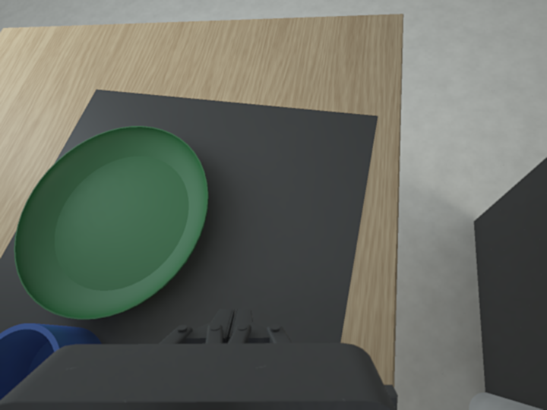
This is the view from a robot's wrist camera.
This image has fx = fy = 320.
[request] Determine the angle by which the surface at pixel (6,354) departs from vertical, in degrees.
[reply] 0
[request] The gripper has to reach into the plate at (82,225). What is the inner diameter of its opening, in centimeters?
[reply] 20.0
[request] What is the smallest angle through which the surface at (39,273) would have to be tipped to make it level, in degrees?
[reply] 31
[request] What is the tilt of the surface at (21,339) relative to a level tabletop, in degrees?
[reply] 90
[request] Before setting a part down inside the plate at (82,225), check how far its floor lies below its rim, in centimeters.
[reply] 1.9
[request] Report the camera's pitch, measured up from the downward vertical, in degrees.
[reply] 25
